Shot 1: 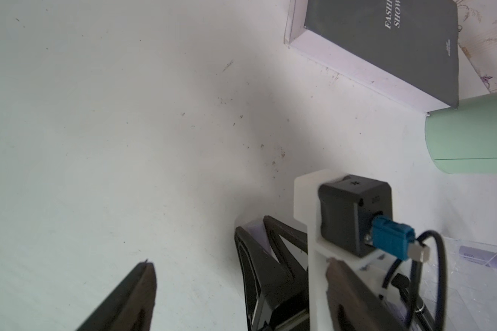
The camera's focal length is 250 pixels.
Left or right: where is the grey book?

right

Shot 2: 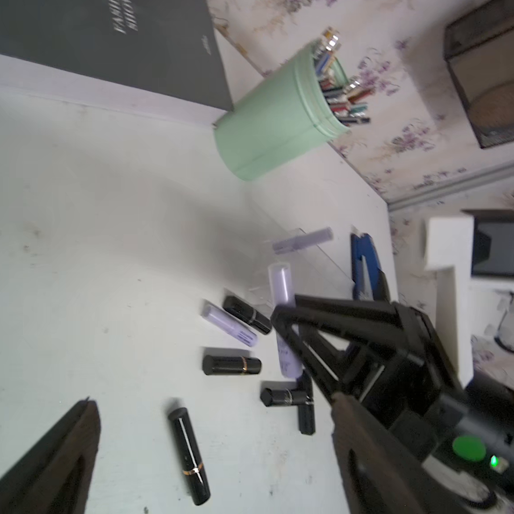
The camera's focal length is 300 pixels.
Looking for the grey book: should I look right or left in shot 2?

left

